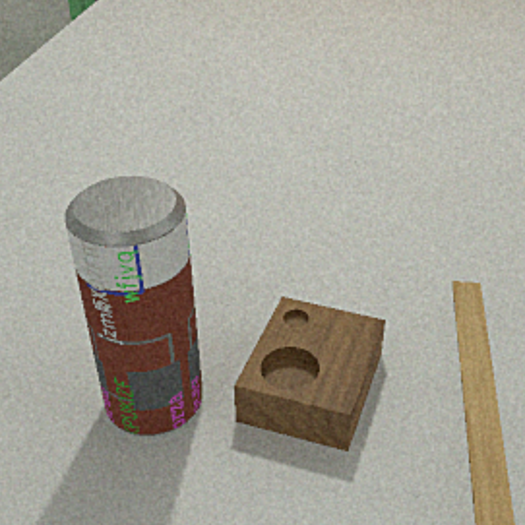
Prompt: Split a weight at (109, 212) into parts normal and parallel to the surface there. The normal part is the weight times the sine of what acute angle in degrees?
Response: about 90 deg

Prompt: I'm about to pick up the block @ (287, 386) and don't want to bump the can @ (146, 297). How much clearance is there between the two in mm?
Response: about 21 mm

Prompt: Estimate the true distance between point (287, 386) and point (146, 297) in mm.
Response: about 105 mm

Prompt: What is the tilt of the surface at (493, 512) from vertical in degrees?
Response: about 90 deg

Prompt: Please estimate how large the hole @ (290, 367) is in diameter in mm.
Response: about 32 mm

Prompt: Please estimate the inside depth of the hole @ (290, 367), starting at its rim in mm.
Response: about 10 mm

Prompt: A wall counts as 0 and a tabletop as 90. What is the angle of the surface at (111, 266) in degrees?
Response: about 0 deg

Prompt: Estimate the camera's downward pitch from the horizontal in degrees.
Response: about 38 deg

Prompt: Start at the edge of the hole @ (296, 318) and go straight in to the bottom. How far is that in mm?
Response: about 5 mm

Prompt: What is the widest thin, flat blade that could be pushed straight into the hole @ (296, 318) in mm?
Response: about 15 mm

